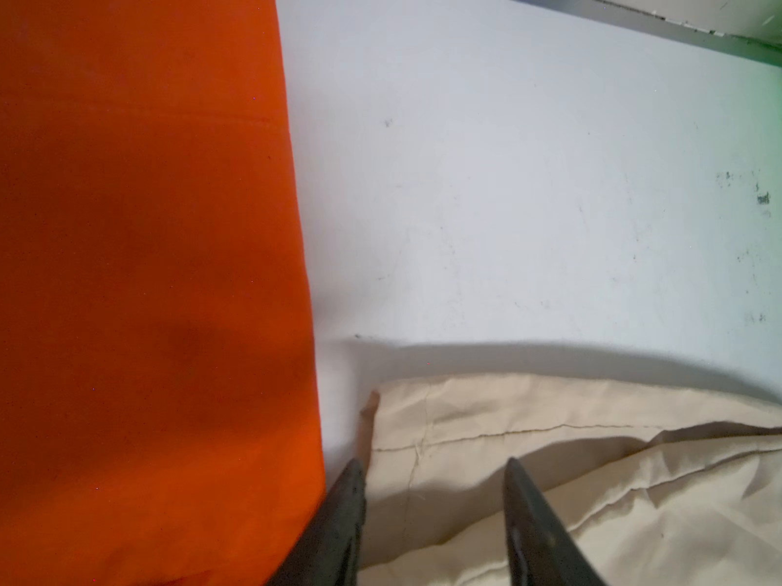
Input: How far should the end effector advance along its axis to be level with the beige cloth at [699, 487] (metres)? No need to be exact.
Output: 0.06 meters.
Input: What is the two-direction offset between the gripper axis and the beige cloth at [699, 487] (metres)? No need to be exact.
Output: Move the gripper 0.16 meters to the right and 0.10 meters down.
